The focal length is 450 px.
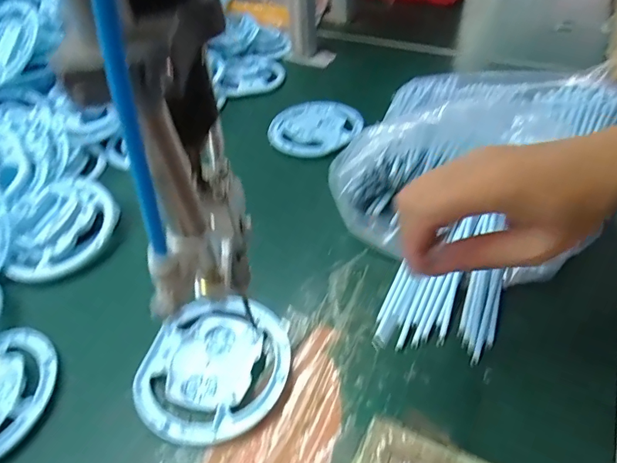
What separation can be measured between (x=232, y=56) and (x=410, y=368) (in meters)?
0.478

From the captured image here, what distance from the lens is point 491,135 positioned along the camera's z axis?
358 millimetres

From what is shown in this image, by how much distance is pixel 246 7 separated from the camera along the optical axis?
2.274ft

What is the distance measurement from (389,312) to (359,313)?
0.025m

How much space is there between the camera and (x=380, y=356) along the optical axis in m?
0.313

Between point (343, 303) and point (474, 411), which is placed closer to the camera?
point (474, 411)

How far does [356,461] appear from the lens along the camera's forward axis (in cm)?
24.8

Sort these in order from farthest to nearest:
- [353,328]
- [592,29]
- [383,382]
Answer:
1. [592,29]
2. [353,328]
3. [383,382]

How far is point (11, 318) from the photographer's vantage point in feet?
1.163

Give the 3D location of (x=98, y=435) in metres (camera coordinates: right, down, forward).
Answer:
(-0.142, 0.138, 0.303)

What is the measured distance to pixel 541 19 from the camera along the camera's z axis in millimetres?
808

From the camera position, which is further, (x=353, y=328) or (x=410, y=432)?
(x=353, y=328)

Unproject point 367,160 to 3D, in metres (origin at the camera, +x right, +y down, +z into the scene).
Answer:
(0.051, -0.061, 0.384)

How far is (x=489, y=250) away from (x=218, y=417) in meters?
0.192

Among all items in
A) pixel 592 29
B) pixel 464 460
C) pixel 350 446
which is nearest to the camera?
pixel 464 460

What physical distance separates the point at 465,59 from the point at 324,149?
1.046ft

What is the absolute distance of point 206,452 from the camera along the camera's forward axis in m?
0.277

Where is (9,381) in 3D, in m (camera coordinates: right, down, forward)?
(-0.207, 0.104, 0.309)

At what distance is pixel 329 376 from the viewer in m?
0.310

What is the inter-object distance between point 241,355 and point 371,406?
9.5 centimetres

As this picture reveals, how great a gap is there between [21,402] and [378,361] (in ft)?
0.792

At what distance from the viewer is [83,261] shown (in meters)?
0.388

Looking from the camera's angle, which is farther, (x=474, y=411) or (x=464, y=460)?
(x=474, y=411)
